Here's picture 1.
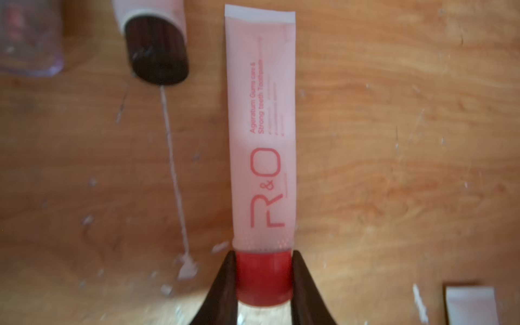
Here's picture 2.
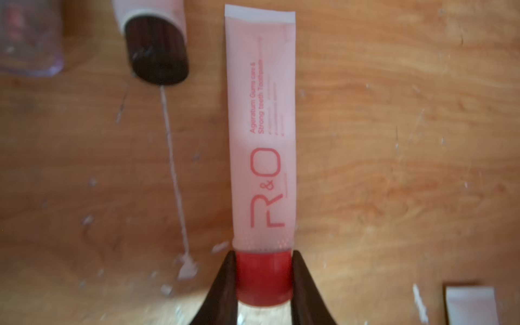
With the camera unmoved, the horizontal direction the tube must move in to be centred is right.
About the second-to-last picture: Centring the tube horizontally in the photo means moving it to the right.
